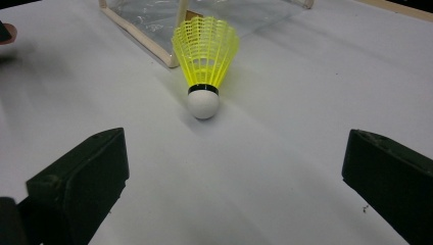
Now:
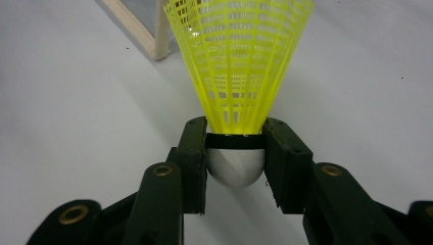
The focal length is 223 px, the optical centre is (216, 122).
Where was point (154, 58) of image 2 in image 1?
[169, 66]
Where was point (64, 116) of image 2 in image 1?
[106, 97]
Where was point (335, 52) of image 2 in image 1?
[290, 62]
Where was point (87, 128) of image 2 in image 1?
[121, 102]
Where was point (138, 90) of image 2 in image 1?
[158, 83]
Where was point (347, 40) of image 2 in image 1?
[298, 56]
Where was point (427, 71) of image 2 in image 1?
[352, 70]
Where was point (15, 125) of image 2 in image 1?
[72, 102]
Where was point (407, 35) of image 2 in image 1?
[337, 53]
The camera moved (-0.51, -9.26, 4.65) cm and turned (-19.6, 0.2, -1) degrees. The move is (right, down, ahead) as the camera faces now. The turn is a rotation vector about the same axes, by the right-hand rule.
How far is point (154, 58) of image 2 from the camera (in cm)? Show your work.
In image 1: (169, 66)
Lens distortion: small
Corrected for the turn = (169, 66) rotated by (19.6, -0.2, 1) degrees = (162, -28)
Disparity in y = -28 − 58 = -86 px
Pixels from centre = -28 − 122 = -150 px
Depth = (focal length × move down − pixels from centre × move ahead) ÷ disparity = (223 × (-9.26) − (-150) × 4.65) ÷ (-86) = (-2064.98 − (-697.5)) ÷ (-86) = -1367.48 ÷ (-86) = 15.9 cm
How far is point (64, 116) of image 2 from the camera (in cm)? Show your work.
In image 1: (106, 97)
Lens distortion: small
Corrected for the turn = (106, 97) rotated by (19.6, -0.2, 1) degrees = (94, 11)
Disparity in y = 11 − 116 = -105 px
Pixels from centre = 11 − 122 = -111 px
Depth = (focal length × move down − pixels from centre × move ahead) ÷ disparity = (223 × (-9.26) − (-111) × 4.65) ÷ (-105) = (-2064.98 − (-516.15)) ÷ (-105) = -1548.83 ÷ (-105) = 14.8 cm
